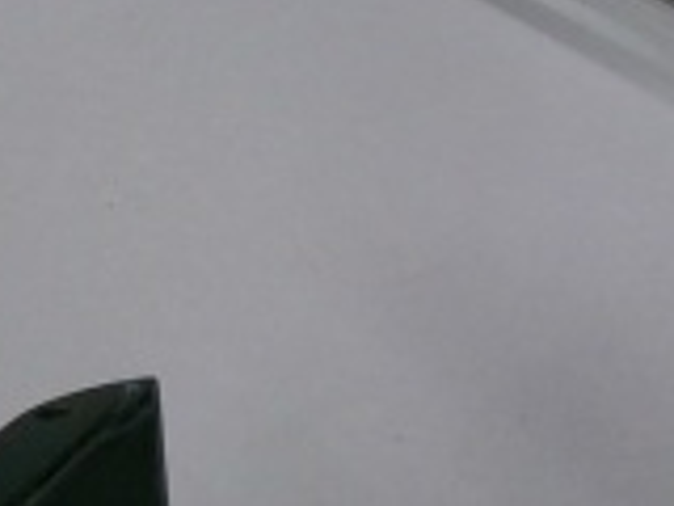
**Find the difference in distance from the camera, the point at <301, 128> versus the point at <44, 436>.**
Approximately 14 centimeters

**What's the distance to the point at <482, 238> from the camera position?**
Approximately 18 centimeters

**How much distance separates the camera from the point at <191, 385>?**
Approximately 17 centimeters

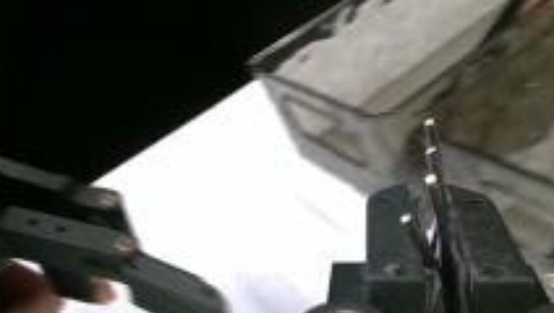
**What's the distance to the point at <500, 165> from the camera position?**
Approximately 20 centimeters

**How much distance separates the camera from the point at <124, 123>?**
Approximately 77 centimeters

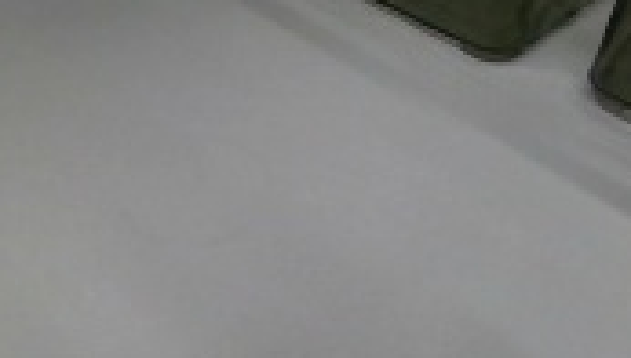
**What's the distance to the point at <56, 74> from the camera position?**
Approximately 23 centimeters

**How much distance separates the camera from the point at <486, 253>?**
Approximately 19 centimeters

